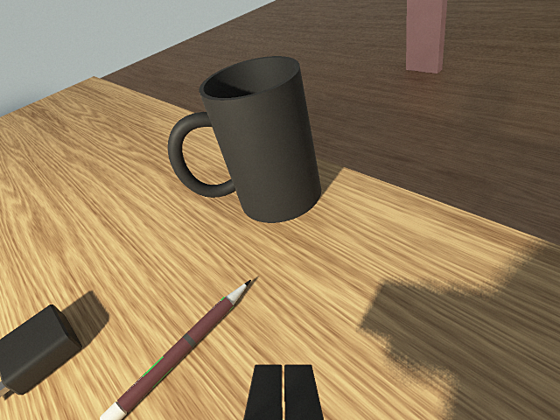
What's the approach distance from the fingertips to the point at [329, 247]? Tell me briefly.
Answer: 11.9 centimetres or so.
What's the approach distance from the fingertips to the mug at pixel [256, 138]? Tell me briefly.
Answer: 11.7 centimetres or so.
What's the approach distance from the fingertips to the pen at pixel [171, 357]? Tell me briefly.
Answer: 6.1 centimetres or so.
What's the approach distance from the fingertips to the plug at pixel [36, 350]? Tell me briefly.
Answer: 7.2 centimetres or so.
What's the approach distance from the fingertips to the point at [429, 248]? Tell me briefly.
Answer: 10.2 centimetres or so.
